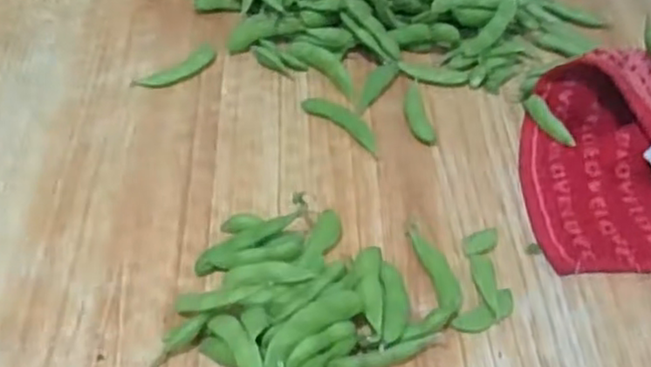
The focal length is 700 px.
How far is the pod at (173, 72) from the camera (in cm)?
45.5
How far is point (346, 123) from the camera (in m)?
0.435
